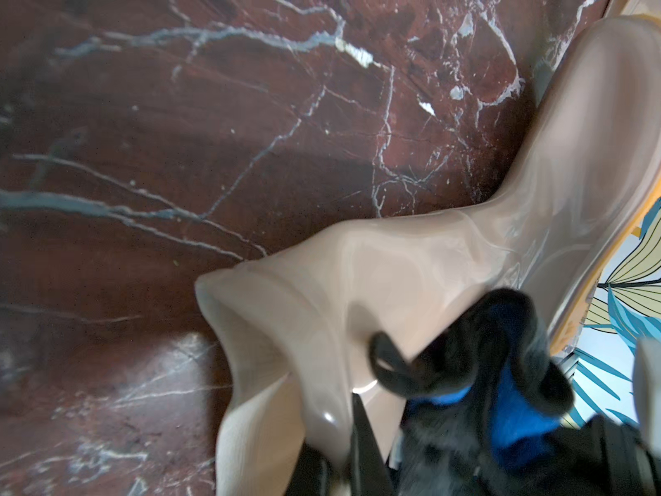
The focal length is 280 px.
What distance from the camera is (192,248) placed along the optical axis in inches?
3.96

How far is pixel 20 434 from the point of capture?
0.086 m

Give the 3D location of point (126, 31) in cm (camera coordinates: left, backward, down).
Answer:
(5.6, -7.7, -5.6)

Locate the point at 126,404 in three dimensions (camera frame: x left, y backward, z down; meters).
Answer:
(0.073, -0.101, 0.052)

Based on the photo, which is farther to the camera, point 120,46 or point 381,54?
point 381,54

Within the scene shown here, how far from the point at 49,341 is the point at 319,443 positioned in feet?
0.276

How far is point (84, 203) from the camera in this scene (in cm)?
8.1

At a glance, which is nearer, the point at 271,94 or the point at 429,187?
the point at 271,94

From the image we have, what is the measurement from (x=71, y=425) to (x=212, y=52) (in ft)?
0.402

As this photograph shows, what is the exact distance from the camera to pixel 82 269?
0.278 feet

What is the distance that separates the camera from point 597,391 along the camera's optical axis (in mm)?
608

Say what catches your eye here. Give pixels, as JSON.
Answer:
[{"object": "shaft wall", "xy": [372, 274]}]

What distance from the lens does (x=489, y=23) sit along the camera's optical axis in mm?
163

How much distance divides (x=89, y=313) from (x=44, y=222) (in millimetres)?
28

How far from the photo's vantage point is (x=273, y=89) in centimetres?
10.3

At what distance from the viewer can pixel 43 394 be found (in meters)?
0.087
